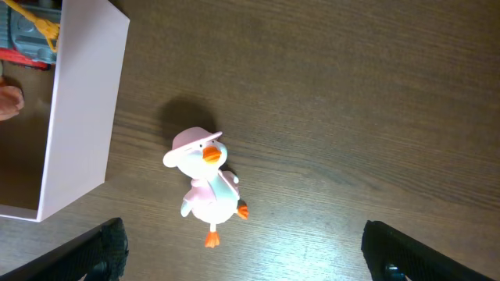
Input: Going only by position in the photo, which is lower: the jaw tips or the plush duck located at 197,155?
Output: the jaw tips
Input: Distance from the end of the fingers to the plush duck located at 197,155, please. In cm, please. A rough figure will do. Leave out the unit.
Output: 16
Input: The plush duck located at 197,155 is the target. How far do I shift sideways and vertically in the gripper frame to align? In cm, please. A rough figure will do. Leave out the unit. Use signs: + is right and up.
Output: [-5, -5]
